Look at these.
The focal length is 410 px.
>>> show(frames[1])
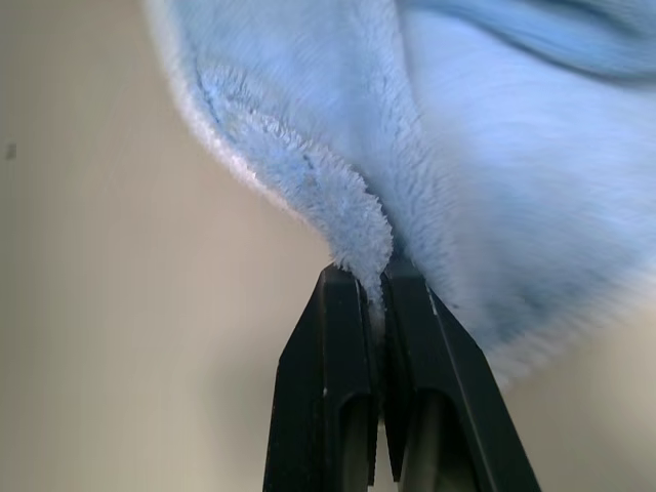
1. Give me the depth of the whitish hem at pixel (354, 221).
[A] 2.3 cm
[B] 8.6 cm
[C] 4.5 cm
B
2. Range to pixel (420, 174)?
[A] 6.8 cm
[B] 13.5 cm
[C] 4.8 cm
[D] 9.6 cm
D
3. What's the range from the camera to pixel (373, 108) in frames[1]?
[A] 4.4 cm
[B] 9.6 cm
B
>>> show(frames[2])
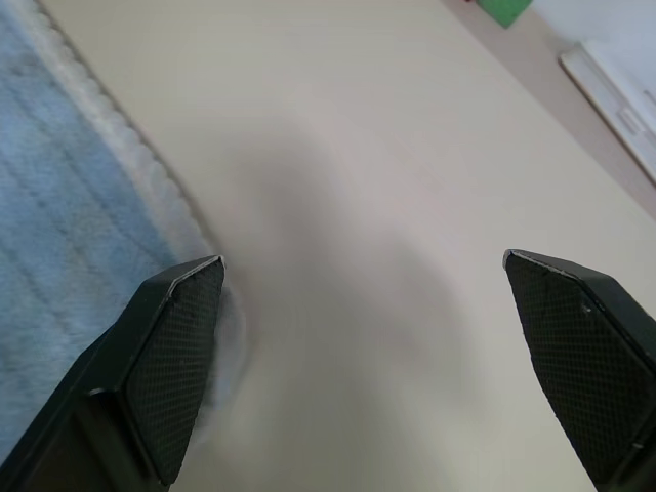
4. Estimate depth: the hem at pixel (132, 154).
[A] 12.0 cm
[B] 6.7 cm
A
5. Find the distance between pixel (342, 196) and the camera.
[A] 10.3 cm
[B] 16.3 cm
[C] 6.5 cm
B
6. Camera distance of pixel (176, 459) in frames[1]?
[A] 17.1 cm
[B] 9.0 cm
B
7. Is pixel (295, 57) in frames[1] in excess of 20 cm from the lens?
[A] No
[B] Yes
A
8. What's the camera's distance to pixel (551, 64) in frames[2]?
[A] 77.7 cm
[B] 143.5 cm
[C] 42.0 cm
C
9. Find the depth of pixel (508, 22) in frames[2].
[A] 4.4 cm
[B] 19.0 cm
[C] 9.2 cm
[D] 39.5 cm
D
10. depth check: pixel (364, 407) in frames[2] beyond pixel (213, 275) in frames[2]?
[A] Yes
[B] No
A
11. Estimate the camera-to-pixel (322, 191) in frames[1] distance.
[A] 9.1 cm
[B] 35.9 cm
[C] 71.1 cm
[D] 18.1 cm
A
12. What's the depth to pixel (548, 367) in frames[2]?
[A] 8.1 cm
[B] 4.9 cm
A
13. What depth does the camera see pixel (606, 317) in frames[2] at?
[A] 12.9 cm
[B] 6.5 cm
B
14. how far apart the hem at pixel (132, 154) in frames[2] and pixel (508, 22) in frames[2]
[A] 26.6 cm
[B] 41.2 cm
B
